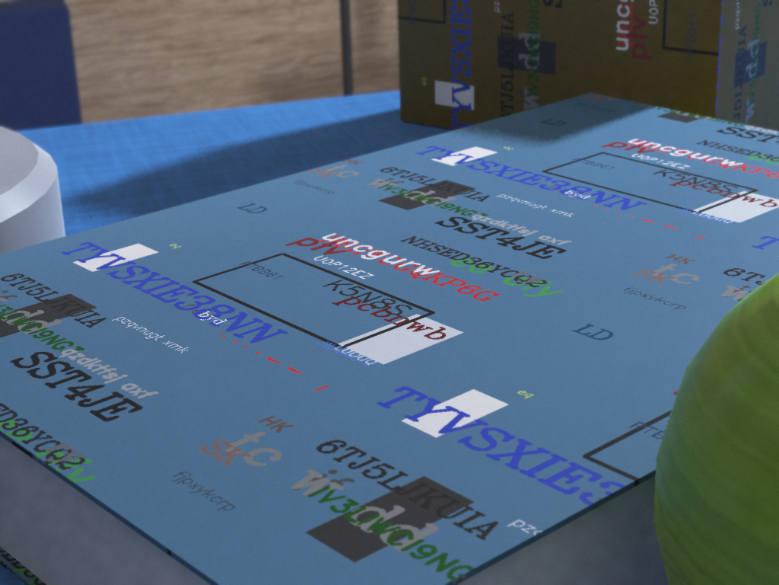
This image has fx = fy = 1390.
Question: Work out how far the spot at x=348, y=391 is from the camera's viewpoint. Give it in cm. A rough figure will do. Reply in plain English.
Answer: Looks like 23 cm.

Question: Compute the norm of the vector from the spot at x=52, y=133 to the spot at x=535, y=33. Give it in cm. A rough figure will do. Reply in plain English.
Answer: Close to 18 cm.

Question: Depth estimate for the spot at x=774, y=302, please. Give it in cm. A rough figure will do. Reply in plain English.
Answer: About 17 cm.

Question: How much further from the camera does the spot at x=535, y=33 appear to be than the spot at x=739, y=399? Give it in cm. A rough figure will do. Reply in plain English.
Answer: Close to 29 cm.

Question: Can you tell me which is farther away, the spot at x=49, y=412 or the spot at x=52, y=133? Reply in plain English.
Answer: The spot at x=52, y=133 is more distant.

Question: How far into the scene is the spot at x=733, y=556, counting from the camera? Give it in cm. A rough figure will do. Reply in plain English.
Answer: It's about 16 cm away.

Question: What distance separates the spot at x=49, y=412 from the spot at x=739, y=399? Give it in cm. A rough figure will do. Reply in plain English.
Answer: Approximately 12 cm.

